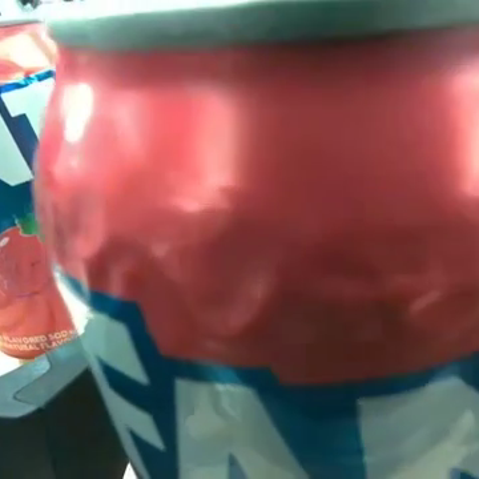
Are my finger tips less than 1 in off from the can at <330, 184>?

No

